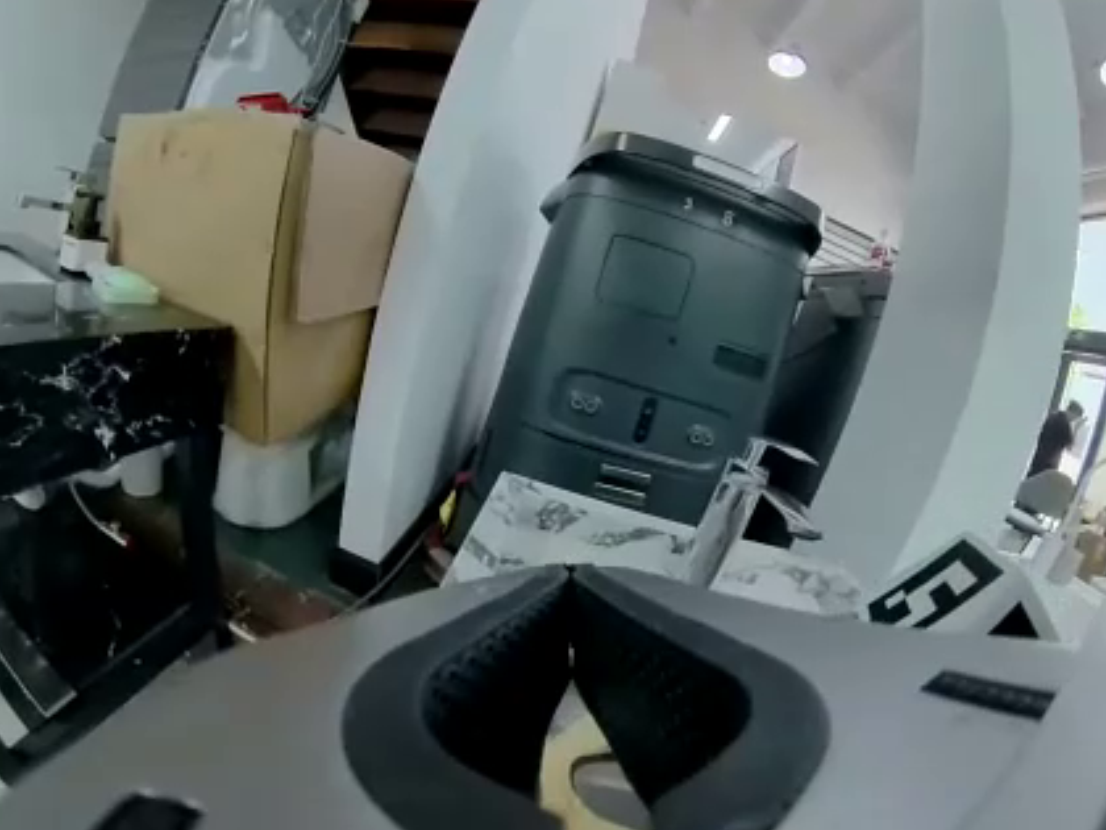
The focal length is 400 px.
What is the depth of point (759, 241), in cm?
68.1
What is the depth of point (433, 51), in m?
1.612
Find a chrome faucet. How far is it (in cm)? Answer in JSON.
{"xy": [743, 480], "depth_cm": 33.9}
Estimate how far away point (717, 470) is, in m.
0.742
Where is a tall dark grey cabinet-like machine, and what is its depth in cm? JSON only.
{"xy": [651, 335], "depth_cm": 69.8}
